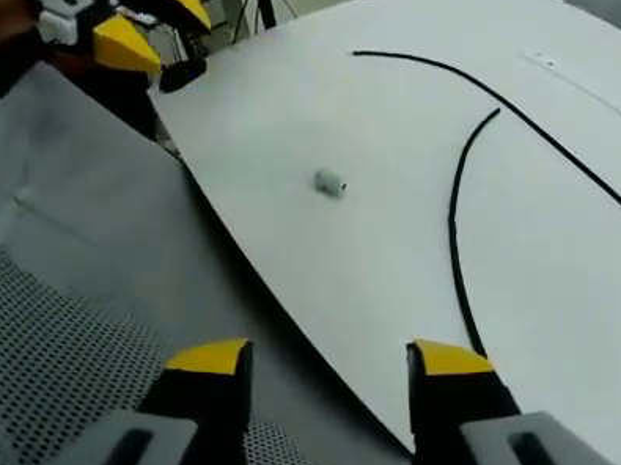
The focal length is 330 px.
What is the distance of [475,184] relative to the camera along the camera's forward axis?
12.21 inches

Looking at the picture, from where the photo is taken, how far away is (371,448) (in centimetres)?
19.1

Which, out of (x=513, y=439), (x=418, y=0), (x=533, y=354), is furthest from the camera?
(x=418, y=0)

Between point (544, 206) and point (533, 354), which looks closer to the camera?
point (533, 354)

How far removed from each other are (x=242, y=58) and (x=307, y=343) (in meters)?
0.522

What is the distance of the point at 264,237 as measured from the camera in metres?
0.319

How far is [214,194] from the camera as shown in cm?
36.3

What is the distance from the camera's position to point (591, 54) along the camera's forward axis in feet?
1.430

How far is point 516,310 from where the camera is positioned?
0.765 ft

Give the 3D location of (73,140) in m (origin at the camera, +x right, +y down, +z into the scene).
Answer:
(-0.213, -0.075, 0.232)

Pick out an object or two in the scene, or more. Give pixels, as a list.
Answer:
- small pale grey cable gland (330, 181)

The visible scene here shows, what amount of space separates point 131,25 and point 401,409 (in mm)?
305

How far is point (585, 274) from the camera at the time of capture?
0.757ft

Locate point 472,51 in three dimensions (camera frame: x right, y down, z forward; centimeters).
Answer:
(27.8, -31.2, 46.4)

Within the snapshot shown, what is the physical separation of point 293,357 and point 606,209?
1.175 ft

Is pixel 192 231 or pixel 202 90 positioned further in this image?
pixel 202 90

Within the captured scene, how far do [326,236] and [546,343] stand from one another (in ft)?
0.722

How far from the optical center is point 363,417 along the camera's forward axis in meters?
0.224
